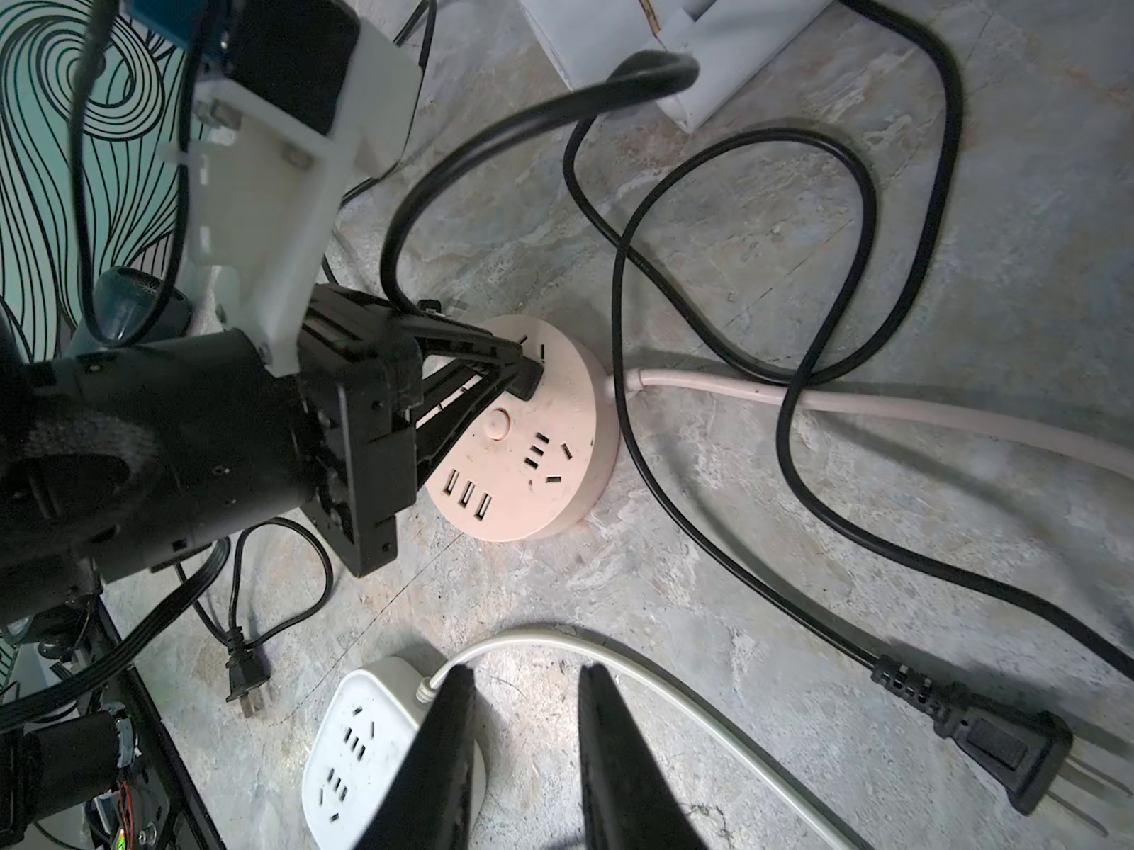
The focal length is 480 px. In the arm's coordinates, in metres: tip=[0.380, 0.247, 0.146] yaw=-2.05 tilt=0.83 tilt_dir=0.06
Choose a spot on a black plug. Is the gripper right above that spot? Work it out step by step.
Black plug: pixel (1016, 741)
Spot straight below the gripper: (671, 606)
Offset right in the image ≈ 0.104 m
Offset up in the image ≈ -0.028 m
Image right, in the arm's axes = (cos(yaw), sin(yaw)) = (cos(-2.05), sin(-2.05)) = (-0.461, -0.887)
Image up, in the arm's axes = (-sin(yaw), cos(yaw)) = (0.887, -0.461)
Move = offset right · image right + offset up · image up = 0.104 · (-0.461, -0.887) + (-0.028) · (0.887, -0.461) = (-0.073, -0.079) m
New position = tip + move = (0.380, 0.247) + (-0.073, -0.079) = (0.307, 0.168) m
Distance to move = √((-0.073)² + (-0.079)²) = 0.108 m
Lined up (within 0.02 m)? 0.108 ≥ 0.02, so no
